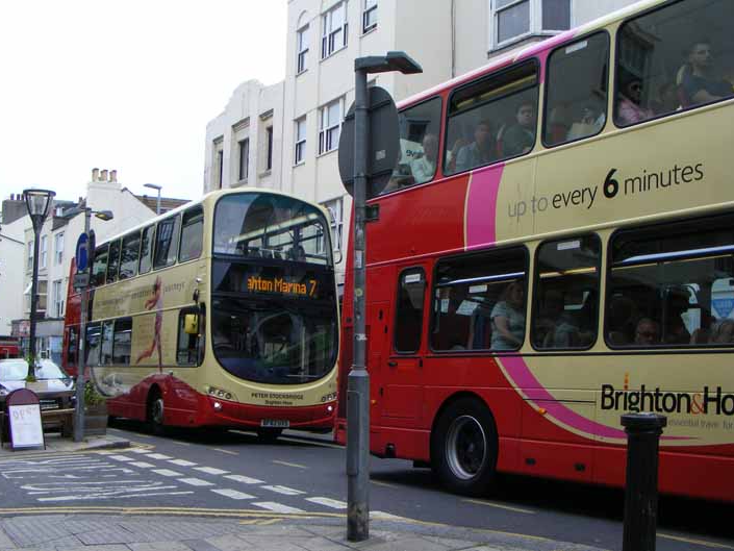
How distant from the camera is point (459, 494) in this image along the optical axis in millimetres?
9955

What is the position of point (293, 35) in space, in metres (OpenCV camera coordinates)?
(-2.58, -8.36, 31.64)

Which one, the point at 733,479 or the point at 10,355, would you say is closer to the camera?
the point at 733,479

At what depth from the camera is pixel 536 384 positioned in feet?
29.4

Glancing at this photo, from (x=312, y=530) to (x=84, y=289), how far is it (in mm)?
11115

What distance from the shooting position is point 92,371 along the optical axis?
22941mm

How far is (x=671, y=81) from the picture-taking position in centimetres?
805

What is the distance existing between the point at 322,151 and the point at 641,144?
21.5m

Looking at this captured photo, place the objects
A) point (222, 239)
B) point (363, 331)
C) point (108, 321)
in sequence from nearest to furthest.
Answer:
point (363, 331)
point (222, 239)
point (108, 321)

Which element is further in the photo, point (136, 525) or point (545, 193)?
point (545, 193)

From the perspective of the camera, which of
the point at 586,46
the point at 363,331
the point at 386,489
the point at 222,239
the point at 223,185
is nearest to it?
the point at 363,331

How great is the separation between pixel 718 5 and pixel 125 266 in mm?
16338

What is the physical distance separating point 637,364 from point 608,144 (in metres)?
2.12

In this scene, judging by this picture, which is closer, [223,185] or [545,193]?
[545,193]

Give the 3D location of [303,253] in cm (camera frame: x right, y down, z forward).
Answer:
(-121, -42, 1729)

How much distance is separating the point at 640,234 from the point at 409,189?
144 inches

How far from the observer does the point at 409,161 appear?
11220 mm

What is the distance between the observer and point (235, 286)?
53.9ft

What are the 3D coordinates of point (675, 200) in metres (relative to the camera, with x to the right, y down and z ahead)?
(2.65, -0.64, 7.79)

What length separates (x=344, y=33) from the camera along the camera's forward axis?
93.5ft

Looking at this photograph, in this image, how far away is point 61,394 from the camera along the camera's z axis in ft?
62.7

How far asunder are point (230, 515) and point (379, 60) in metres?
4.37

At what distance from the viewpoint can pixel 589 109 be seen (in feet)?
29.1
